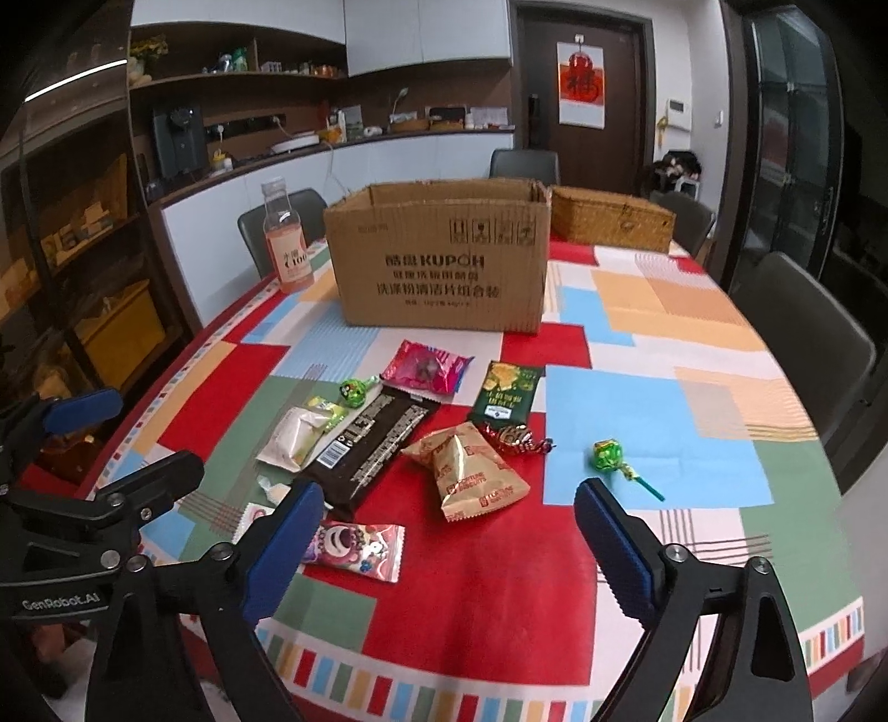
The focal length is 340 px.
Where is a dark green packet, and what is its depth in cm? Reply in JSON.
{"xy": [505, 395], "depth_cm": 29.1}
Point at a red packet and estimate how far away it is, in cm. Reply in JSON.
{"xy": [425, 367], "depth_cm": 31.2}
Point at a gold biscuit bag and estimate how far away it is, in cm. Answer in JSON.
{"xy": [472, 472], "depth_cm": 20.9}
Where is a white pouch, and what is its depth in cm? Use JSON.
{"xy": [294, 439], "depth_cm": 25.3}
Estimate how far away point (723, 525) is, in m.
0.18
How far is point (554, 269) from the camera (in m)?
0.51
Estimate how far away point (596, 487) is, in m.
0.10
